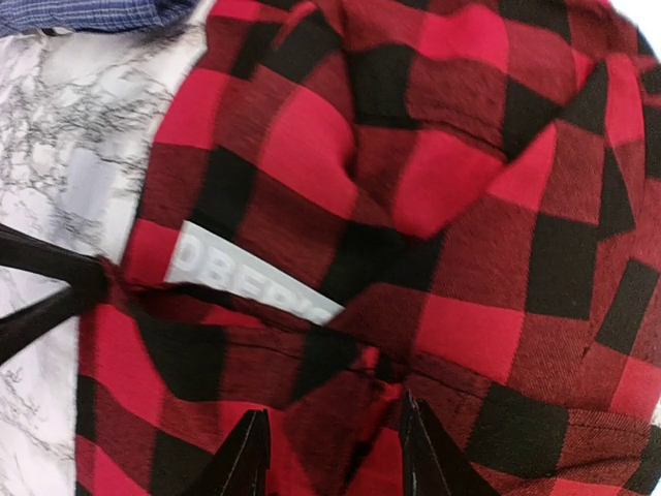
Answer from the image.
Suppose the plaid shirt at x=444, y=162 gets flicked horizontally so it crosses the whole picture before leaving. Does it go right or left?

Left

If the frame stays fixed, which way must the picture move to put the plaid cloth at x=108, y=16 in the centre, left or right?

Right

